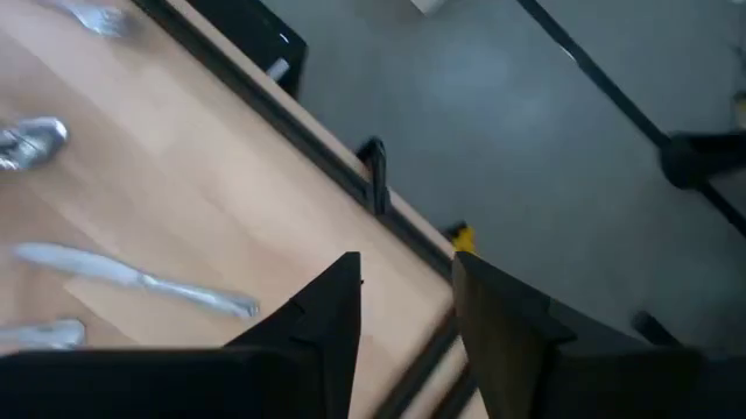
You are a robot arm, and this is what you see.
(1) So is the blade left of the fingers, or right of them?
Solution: Left, no doubt.
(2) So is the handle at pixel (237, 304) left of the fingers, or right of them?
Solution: Left, no doubt.
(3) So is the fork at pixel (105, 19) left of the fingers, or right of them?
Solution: Left, no doubt.
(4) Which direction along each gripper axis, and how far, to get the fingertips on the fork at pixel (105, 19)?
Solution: In the end effector's own frame, reaching the fork at pixel (105, 19) takes a move of 0.269 m left, 0.100 m up and 0.311 m forward.
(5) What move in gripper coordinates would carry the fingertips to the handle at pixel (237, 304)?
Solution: You'd move 0.144 m left, 0.167 m down and 0.225 m forward.
